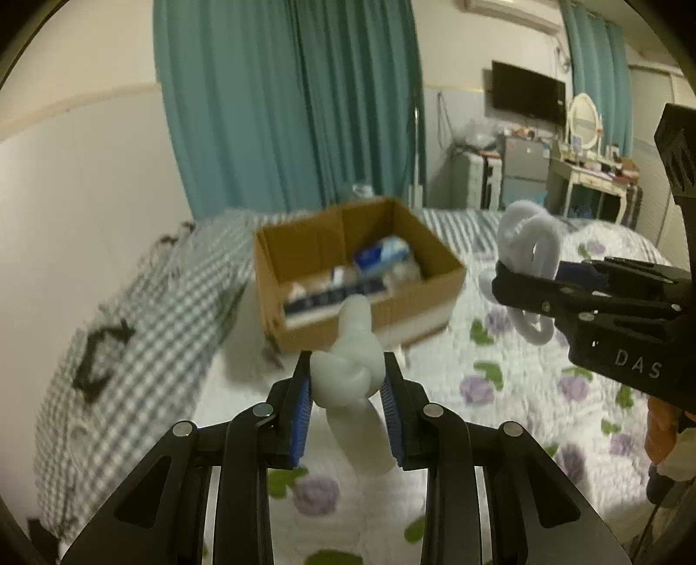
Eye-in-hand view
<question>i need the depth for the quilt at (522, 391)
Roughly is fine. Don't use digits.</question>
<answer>Twenty-five centimetres.</answer>
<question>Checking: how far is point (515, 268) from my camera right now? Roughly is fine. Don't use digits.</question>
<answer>Twelve centimetres.</answer>
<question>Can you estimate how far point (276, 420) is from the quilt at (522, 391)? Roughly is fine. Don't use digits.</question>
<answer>Thirty centimetres.</answer>
